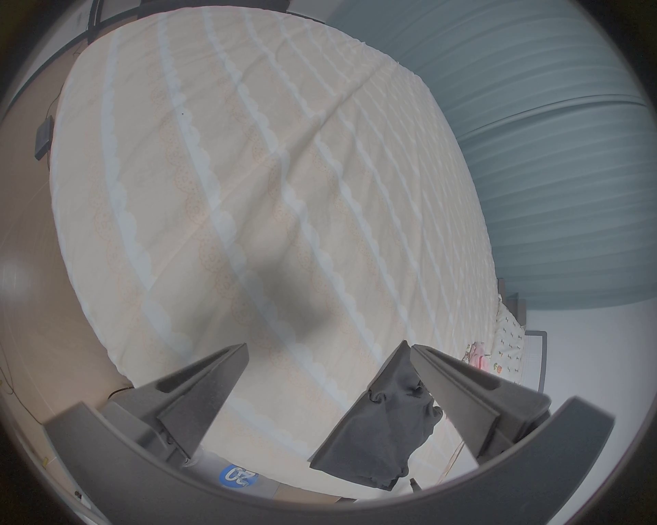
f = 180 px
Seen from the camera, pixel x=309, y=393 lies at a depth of 16.1 cm.
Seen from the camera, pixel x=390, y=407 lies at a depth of 21.3 cm.
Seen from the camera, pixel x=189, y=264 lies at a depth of 11.3 cm.
